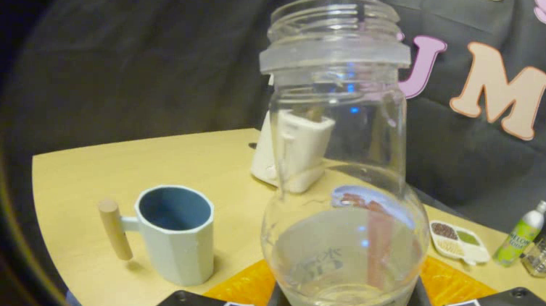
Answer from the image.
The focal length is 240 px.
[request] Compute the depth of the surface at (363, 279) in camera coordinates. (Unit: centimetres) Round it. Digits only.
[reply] 6
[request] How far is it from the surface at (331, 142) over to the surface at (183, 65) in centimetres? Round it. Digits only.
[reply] 77
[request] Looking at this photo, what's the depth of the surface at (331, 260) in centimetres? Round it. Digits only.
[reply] 7
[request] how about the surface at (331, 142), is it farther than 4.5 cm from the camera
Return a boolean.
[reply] true
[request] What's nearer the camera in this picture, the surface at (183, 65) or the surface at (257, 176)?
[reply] surface at (257, 176)
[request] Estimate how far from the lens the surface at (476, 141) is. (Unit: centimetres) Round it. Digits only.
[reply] 57
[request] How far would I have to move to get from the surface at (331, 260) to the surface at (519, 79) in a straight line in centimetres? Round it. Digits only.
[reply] 93
